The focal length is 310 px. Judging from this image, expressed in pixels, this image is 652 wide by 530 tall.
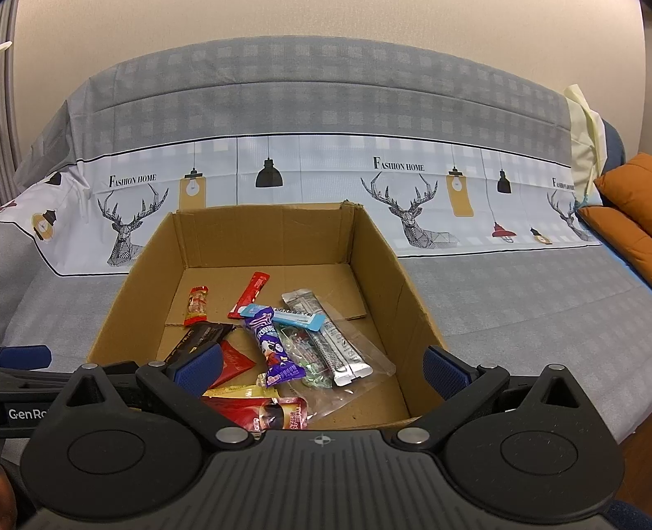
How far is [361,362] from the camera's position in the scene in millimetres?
296

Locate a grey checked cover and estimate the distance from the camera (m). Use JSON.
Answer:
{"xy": [511, 294], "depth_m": 0.489}

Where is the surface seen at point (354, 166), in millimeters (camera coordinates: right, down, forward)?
(64, -221, 667)

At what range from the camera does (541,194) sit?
0.754 metres

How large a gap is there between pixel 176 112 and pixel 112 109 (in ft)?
0.614

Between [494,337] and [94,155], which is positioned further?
[94,155]

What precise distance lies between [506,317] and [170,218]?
54.8cm

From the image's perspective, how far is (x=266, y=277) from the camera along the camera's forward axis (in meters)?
0.454

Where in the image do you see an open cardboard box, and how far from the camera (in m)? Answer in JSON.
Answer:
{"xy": [380, 253], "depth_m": 0.362}

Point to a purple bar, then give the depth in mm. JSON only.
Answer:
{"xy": [273, 348], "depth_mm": 289}

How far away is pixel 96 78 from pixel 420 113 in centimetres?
84.1

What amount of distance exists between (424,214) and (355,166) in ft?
0.635

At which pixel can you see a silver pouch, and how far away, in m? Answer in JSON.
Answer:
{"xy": [326, 335], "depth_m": 0.327}

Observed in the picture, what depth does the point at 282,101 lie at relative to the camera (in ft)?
2.037

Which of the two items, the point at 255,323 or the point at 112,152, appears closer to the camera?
the point at 255,323

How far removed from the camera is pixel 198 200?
0.612m

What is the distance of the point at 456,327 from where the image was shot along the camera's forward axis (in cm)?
42.1

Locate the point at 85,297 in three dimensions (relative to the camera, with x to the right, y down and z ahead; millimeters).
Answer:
(-431, 54, 425)

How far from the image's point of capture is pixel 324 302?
402mm

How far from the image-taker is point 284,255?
48.2cm

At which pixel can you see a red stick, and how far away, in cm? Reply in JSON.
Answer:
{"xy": [250, 294], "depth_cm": 41.5}

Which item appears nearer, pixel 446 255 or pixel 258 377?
pixel 258 377

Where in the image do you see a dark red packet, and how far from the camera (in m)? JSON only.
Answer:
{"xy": [264, 412], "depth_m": 0.243}
